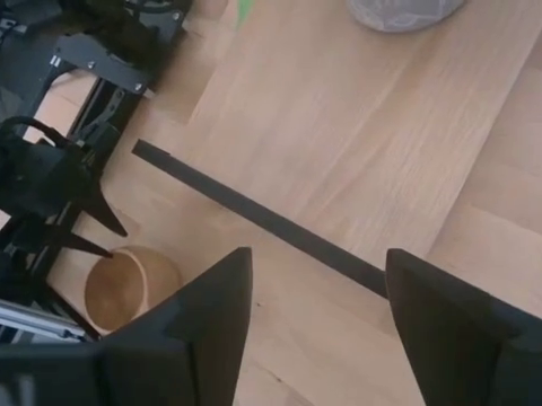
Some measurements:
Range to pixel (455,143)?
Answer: Maybe 7.8 inches.
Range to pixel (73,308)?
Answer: Maybe 20.1 inches.
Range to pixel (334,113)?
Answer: Maybe 9.3 inches.
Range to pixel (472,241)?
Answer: Maybe 12.5 inches.
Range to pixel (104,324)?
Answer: Maybe 16.0 inches.
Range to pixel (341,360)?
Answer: Maybe 13.5 inches.
